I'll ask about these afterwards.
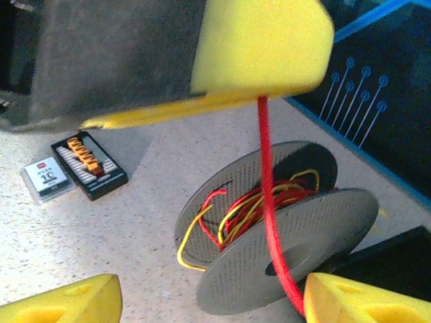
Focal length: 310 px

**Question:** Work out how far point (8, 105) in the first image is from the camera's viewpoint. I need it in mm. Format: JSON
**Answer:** {"result_mm": 69}

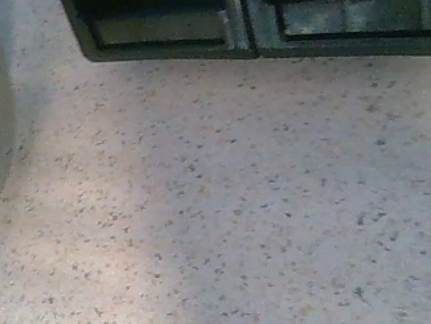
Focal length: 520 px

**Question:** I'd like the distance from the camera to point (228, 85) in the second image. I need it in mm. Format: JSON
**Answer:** {"result_mm": 292}

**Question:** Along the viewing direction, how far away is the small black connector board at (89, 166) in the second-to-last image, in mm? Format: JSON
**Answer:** {"result_mm": 494}

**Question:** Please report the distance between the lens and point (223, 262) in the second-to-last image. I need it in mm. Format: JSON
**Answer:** {"result_mm": 248}

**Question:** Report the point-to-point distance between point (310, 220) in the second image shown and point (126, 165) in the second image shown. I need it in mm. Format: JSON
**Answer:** {"result_mm": 123}

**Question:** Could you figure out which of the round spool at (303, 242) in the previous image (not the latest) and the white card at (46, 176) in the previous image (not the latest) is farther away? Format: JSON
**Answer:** {"result": "white card"}

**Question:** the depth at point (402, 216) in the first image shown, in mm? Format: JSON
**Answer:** {"result_mm": 489}

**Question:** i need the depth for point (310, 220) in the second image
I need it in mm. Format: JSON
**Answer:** {"result_mm": 246}

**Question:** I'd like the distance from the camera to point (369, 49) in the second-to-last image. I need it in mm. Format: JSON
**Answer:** {"result_mm": 549}

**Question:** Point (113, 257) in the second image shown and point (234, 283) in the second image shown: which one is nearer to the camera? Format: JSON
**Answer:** {"result": "point (234, 283) in the second image shown"}

